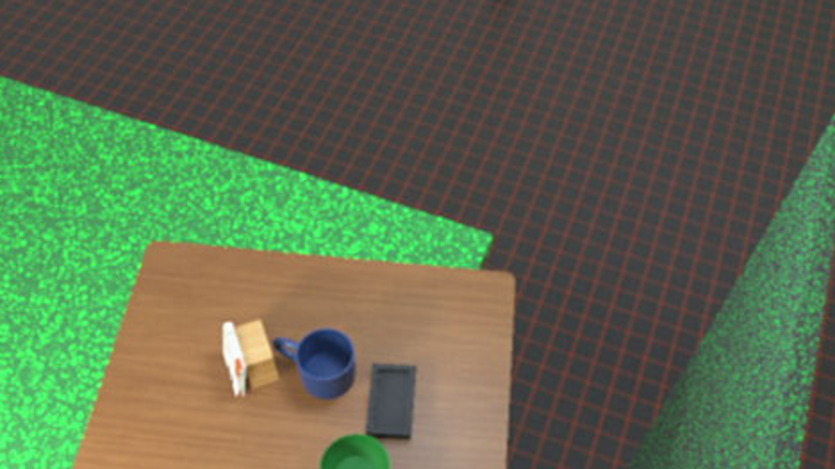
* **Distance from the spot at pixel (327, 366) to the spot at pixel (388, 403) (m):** 0.103
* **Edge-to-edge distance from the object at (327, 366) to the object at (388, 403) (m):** 0.022
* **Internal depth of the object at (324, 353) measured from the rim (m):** 0.059
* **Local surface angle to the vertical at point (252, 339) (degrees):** 90
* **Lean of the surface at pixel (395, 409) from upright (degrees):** 90
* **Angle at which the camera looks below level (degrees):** 54
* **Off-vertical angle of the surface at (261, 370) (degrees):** 1
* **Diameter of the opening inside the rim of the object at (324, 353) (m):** 0.073
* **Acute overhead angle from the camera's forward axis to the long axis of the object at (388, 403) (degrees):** 3
